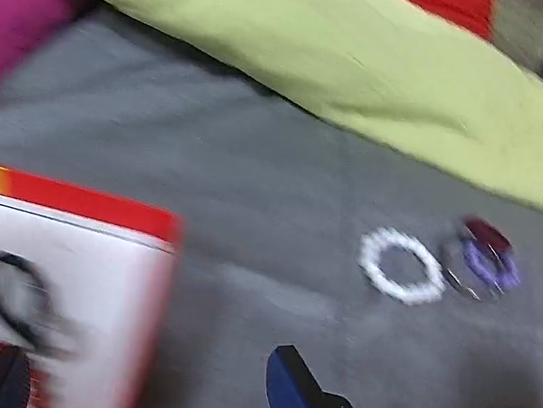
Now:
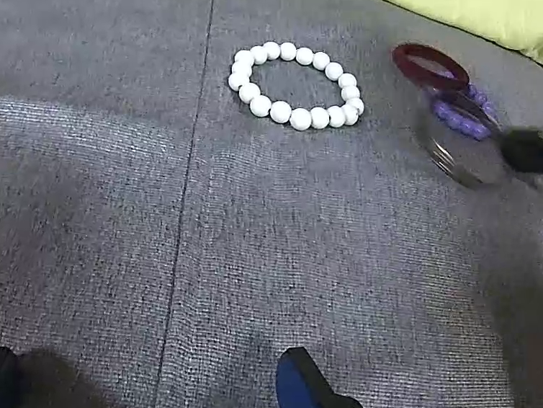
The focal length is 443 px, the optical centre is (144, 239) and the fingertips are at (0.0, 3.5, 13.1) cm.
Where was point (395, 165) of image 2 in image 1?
[460, 326]
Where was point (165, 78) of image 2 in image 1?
[325, 258]
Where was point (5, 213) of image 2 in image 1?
[239, 352]
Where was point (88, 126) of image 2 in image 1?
[280, 291]
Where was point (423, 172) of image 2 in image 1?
[476, 331]
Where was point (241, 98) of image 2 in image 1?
[369, 276]
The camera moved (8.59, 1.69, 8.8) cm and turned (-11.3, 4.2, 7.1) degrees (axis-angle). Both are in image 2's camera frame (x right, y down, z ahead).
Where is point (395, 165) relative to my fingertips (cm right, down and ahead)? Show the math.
Same point in image 1: (460, 326)
Lens distortion: too large to triangulate
Estimated depth ≈ 17.5 cm
Right of the camera ≈ 11.3 cm
Down from the camera ≈ -3.4 cm
Offset = (right, down, depth) - fingertips = (11.3, -3.4, 17.5) - (0.0, 3.5, 13.1) = (11.3, -6.9, 4.4) cm
Would the fingertips close on that exact spot? no
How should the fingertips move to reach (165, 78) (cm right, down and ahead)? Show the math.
Same point in image 1: (325, 258)
Lens distortion: too large to triangulate
Estimated depth ≈ 19.0 cm
Right of the camera ≈ 0.9 cm
Down from the camera ≈ -7.2 cm
Offset = (right, down, depth) - fingertips = (0.9, -7.2, 19.0) - (0.0, 3.5, 13.1) = (0.9, -10.7, 5.9) cm
Would the fingertips close on that exact spot? no
